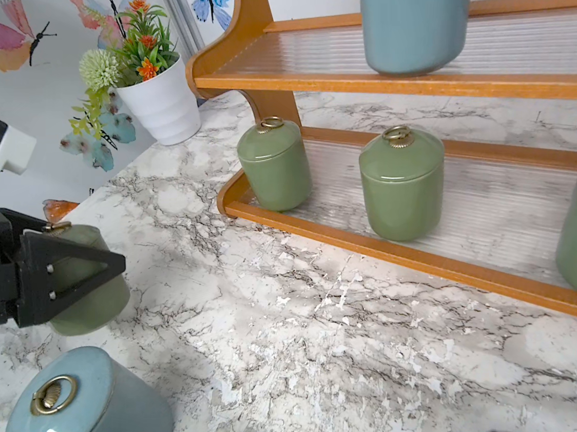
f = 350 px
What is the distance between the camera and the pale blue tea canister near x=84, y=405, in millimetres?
About 227 millimetres from the camera.
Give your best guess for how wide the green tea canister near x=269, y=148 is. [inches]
2.8 inches
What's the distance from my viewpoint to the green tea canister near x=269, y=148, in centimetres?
Its depth is about 36.4 centimetres.
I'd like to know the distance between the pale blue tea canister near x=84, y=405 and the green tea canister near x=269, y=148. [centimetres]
Around 26.4 centimetres, point to point.
